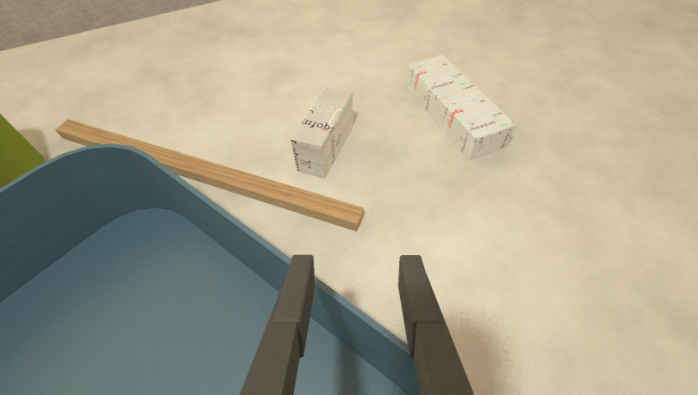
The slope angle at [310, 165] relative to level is 90°.
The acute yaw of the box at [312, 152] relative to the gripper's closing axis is 70°.
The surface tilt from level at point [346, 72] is 0°.
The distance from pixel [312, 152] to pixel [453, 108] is 4.9 inches.
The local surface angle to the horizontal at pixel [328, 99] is 0°.
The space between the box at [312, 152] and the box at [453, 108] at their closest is 2.7 inches.
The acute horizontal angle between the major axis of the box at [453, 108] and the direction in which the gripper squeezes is 66°.
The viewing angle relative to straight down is 37°.
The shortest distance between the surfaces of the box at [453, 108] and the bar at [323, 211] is 4.0 inches.
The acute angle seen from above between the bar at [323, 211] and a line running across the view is 21°.
